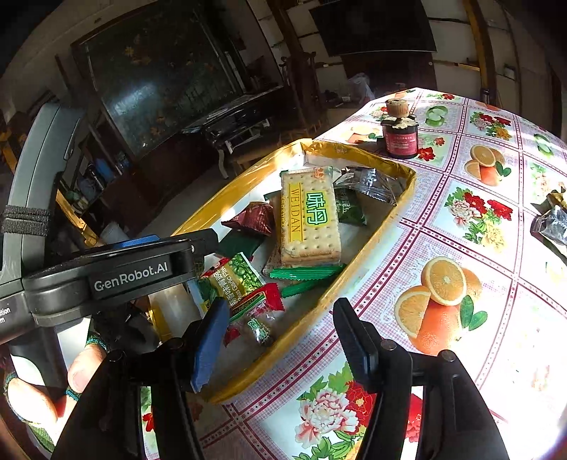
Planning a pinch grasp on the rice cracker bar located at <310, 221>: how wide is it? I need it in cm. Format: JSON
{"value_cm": 4.6}

